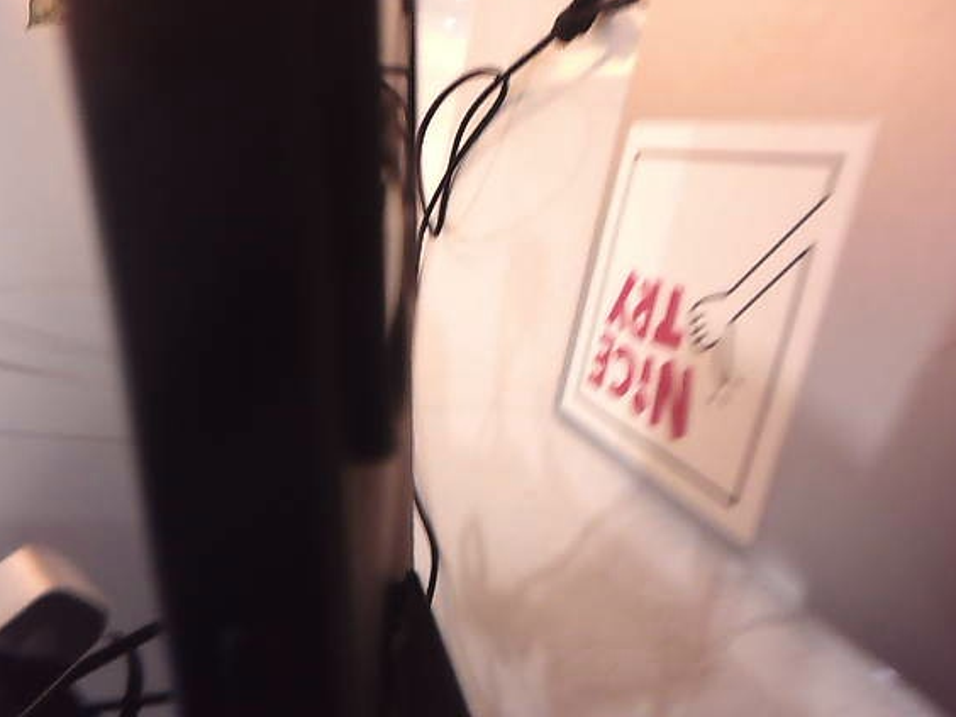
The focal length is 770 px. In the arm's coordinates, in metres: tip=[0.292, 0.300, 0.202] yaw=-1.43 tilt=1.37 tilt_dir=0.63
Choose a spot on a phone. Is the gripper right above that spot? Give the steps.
Phone: pixel (224, 327)
Where the gripper would land: (929, 650)
Gap right in the picture ≈ 0.041 m (measured parallel to the ground, though from here the point appears left of the landing spot)
Gap up in the picture ≈ 0.014 m
Picture right, in the arm's axes = (cos(yaw), sin(yaw)) = (cos(-1.43), sin(-1.43)) = (0.140, -0.990)
Picture up, in the arm's axes = (-sin(yaw), cos(yaw)) = (0.990, 0.140)
Move = gap right * picture right + gap up * picture up = 0.041 * (0.140, -0.990) + 0.014 * (0.990, 0.140) = (0.020, -0.039) m
New position = tip + move = (0.292, 0.300) + (0.020, -0.039) = (0.312, 0.261) m
Distance to move = sqrt(0.020^2 + (-0.039)^2) = 0.044 m
Lined up (within 0.02 m)? 0.044 >= 0.02, so no
